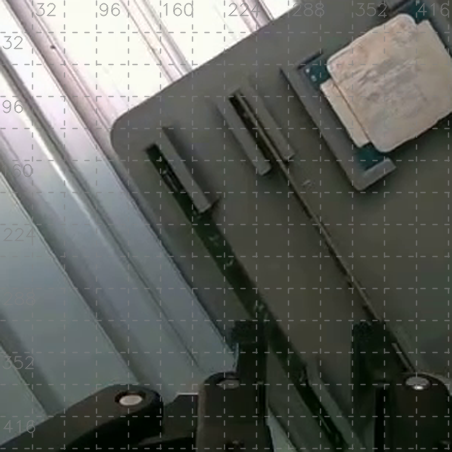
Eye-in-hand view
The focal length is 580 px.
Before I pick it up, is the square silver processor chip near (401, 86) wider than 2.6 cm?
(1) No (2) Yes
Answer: (2) Yes
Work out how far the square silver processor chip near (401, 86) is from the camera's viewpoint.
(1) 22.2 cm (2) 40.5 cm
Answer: (1) 22.2 cm
